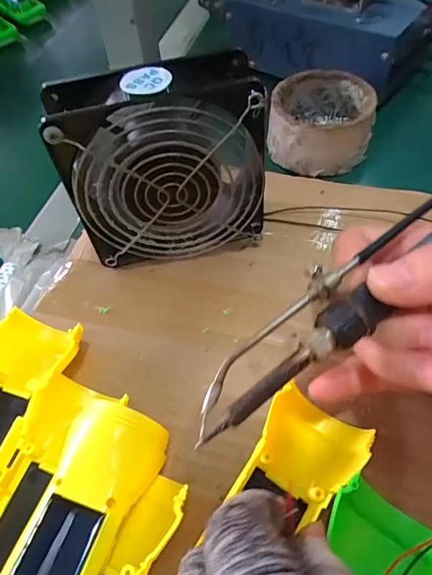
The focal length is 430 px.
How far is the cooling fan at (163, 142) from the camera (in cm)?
28.1
